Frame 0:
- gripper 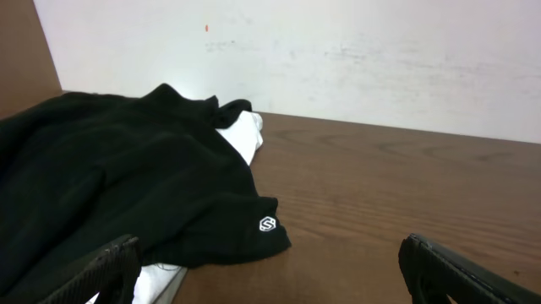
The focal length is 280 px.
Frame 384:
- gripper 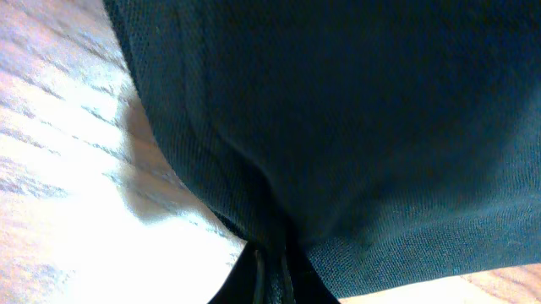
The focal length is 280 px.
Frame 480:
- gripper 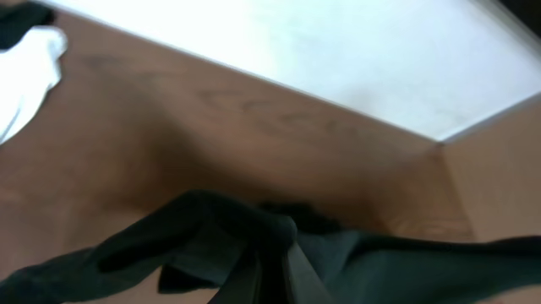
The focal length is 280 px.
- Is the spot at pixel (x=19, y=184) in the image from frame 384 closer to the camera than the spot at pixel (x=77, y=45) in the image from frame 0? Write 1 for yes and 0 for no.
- 1
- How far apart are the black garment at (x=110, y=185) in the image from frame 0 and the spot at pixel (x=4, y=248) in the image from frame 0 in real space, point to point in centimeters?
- 9.1 cm
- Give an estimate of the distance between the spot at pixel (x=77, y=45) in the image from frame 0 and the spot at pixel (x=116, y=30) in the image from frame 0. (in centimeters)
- 10.1 cm
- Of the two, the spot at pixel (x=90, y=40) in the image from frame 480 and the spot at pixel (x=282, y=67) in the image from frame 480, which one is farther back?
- the spot at pixel (x=282, y=67) in the image from frame 480
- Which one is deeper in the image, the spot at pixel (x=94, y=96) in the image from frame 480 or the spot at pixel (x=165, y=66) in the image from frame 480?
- the spot at pixel (x=165, y=66) in the image from frame 480
